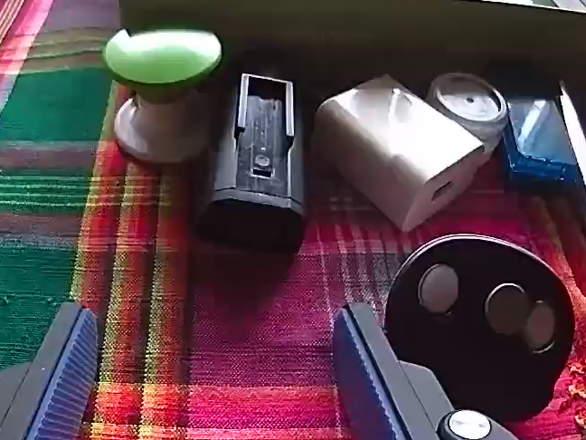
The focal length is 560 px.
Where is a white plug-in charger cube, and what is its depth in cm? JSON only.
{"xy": [401, 148], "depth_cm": 14.2}
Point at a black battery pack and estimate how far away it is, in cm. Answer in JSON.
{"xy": [256, 166], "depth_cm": 13.7}
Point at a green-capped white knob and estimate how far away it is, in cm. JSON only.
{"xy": [163, 93], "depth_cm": 15.3}
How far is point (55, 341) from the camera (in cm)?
9.9
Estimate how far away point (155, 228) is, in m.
0.15
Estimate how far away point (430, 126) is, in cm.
14.8
